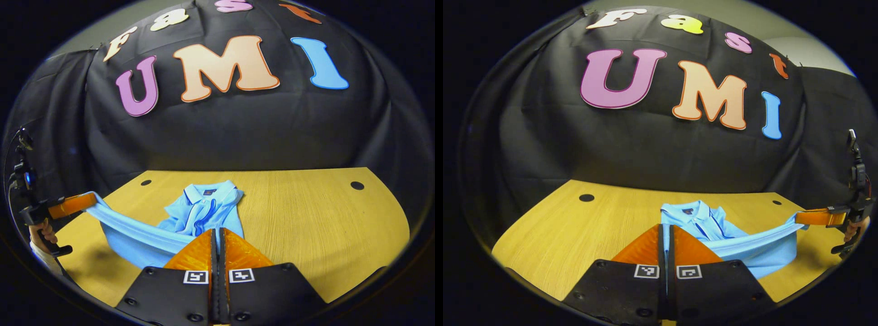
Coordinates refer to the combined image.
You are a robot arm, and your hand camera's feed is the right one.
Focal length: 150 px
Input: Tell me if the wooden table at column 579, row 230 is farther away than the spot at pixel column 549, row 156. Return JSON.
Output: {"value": false}
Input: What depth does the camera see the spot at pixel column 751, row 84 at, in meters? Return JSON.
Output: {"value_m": 0.465}
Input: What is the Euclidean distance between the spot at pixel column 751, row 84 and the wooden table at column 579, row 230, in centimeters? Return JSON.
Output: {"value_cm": 87.6}
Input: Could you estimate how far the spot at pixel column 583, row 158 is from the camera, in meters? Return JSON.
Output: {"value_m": 0.510}
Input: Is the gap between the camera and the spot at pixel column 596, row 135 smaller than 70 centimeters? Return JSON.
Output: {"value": true}
